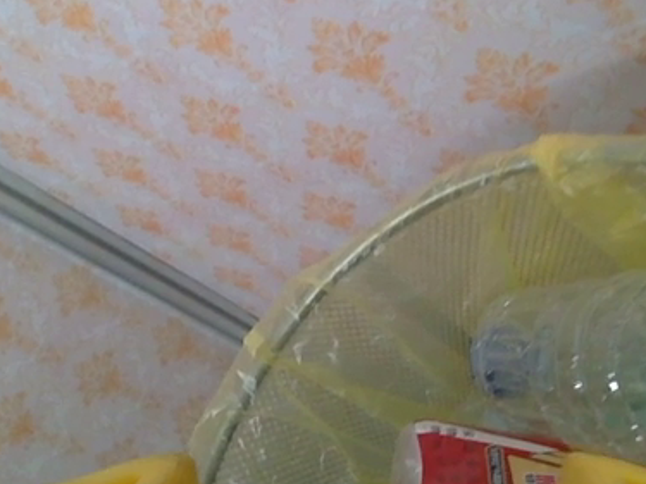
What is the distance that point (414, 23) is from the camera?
13.97 inches

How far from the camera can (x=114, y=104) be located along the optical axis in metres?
0.515

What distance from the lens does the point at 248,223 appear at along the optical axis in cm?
62.0

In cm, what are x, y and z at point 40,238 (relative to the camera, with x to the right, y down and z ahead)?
(-28.4, -0.4, 70.3)

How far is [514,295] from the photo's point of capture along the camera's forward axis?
11.03 inches

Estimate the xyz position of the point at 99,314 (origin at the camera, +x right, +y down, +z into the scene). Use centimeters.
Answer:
(-23.6, 7.6, 73.5)

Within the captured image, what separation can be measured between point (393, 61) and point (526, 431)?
219mm

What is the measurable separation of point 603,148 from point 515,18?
14.7 centimetres

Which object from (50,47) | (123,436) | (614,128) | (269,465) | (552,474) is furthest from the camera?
(123,436)

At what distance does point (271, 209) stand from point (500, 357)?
13.41 inches

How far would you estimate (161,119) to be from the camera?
515 mm

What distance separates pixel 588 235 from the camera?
0.237 meters

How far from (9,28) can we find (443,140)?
0.993 ft

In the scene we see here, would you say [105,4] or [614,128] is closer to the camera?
[614,128]

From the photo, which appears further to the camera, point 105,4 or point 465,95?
point 105,4

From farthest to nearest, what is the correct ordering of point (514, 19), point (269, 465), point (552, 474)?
1. point (514, 19)
2. point (269, 465)
3. point (552, 474)

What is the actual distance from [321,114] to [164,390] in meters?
0.444

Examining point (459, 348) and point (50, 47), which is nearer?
point (459, 348)

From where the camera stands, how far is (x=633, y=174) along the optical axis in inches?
7.93

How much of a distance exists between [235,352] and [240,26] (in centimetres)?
51.7

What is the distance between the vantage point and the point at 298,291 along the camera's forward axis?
0.288 meters

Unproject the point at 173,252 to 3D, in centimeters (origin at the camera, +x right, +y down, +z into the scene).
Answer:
(-15.9, 1.1, 73.5)

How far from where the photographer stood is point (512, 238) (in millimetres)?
258
